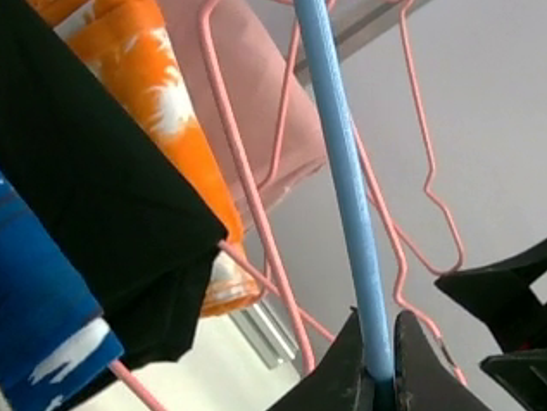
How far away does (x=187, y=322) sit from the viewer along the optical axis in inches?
16.12

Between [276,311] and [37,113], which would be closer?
[37,113]

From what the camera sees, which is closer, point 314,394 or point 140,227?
point 314,394

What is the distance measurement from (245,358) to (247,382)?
0.113 feet

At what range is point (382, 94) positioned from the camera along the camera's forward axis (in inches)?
32.45

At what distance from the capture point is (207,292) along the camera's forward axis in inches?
17.92

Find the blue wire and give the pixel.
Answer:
[323,101]

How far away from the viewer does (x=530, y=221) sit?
31.55 inches

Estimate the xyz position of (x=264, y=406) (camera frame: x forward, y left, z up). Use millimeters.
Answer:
(854, 10, -255)

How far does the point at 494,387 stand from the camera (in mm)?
886

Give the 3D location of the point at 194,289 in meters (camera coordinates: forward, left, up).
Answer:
(0.401, 0.045, -0.049)

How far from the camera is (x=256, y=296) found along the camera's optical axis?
46.5cm

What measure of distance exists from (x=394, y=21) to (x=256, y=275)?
38.9 centimetres

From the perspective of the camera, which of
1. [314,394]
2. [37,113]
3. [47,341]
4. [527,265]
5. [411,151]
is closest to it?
[314,394]

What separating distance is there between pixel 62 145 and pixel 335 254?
1.968ft

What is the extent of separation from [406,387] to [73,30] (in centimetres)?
39.6

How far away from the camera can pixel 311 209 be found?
91.3 centimetres

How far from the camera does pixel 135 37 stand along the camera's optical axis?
43.2cm
